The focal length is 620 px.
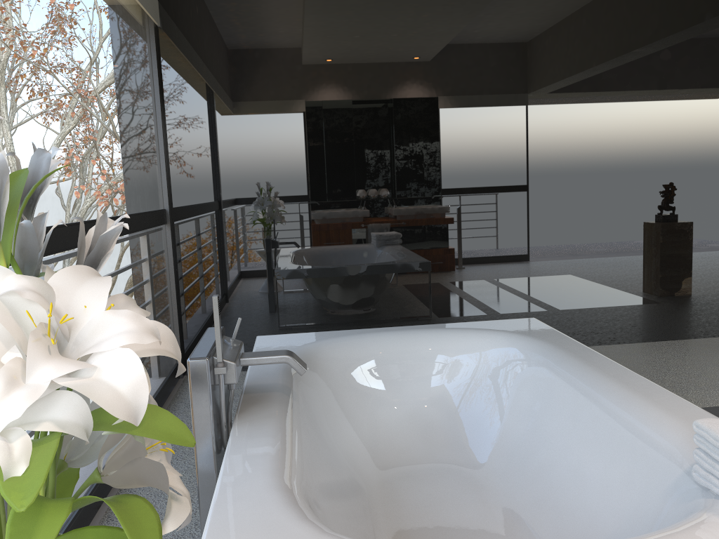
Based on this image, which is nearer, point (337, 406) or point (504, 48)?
point (337, 406)

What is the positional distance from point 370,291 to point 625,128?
79.4 inches

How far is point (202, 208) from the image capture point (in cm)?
392

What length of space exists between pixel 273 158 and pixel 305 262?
69 centimetres

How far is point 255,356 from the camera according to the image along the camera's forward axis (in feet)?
6.29

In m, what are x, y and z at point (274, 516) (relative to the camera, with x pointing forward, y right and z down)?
(1.28, -0.17, 0.52)

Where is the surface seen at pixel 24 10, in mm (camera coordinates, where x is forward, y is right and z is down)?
(2973, -1601, -1209)

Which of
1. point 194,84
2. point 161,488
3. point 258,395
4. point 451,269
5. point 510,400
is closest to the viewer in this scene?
point 161,488

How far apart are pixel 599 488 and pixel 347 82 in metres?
2.87

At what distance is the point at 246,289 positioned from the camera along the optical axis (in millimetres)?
4012

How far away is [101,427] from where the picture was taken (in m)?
0.69

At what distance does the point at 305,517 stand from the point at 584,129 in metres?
3.54

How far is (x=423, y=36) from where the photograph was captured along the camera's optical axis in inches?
155

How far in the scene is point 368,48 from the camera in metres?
3.91

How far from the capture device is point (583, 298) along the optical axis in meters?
4.25

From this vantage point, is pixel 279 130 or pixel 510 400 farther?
pixel 279 130

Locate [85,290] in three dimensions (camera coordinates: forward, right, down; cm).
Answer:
(69, -30, 3)

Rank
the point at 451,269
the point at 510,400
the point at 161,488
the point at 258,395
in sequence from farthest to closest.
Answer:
1. the point at 451,269
2. the point at 510,400
3. the point at 258,395
4. the point at 161,488

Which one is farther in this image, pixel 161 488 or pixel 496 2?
pixel 496 2

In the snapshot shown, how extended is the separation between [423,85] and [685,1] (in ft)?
5.98

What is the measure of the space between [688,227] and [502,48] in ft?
5.81

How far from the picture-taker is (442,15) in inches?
155

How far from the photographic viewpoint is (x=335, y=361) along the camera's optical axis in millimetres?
2654
